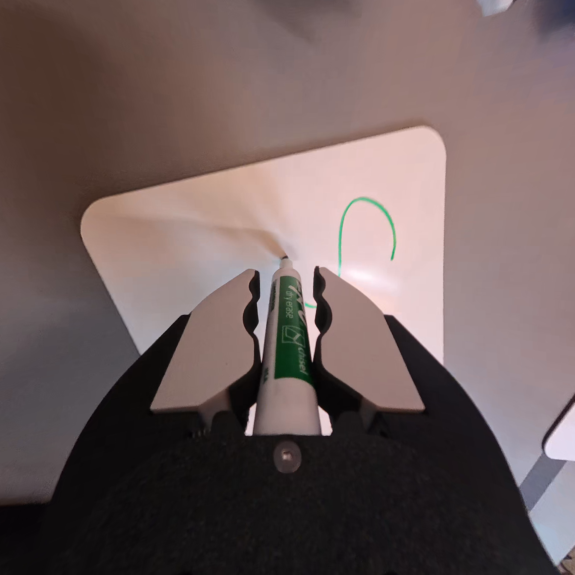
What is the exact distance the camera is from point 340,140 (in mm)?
147

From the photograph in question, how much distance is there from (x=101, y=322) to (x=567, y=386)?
430mm

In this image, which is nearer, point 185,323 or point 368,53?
point 185,323

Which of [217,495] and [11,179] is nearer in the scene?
[217,495]

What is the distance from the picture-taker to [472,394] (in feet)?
0.764

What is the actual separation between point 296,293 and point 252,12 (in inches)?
5.67

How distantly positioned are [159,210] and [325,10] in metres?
0.139

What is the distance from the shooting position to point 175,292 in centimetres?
16.1

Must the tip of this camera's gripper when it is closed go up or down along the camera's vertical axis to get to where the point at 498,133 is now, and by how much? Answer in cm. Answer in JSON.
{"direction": "up", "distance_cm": 9.3}

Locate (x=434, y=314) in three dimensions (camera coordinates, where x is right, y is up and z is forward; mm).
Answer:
(120, -22, 197)

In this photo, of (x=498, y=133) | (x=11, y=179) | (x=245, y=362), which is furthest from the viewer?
(x=498, y=133)

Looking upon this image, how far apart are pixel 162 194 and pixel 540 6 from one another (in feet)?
0.800

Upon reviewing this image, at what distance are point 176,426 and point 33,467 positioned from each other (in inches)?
9.37

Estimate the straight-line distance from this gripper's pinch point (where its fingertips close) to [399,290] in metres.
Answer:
0.096

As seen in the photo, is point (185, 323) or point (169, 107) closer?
point (185, 323)

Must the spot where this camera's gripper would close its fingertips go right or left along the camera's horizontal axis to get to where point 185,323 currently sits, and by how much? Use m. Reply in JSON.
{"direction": "left", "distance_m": 0.038}

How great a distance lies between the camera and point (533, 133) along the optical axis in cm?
16.2

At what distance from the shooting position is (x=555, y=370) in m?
0.239

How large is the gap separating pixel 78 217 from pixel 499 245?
0.945 ft

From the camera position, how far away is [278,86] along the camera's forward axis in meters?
0.134

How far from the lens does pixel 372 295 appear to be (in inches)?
7.20

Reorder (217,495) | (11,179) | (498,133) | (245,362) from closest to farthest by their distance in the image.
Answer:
(217,495), (245,362), (11,179), (498,133)

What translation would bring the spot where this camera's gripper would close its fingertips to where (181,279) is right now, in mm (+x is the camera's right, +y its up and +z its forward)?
(-69, -3, 14)

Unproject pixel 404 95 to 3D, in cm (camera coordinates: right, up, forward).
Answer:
(7.0, 11.4, 14.4)

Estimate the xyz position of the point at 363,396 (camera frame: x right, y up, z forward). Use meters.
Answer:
(0.020, -0.029, 0.064)

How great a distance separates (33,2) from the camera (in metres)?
0.110

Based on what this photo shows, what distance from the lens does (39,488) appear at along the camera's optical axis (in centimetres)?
19.3
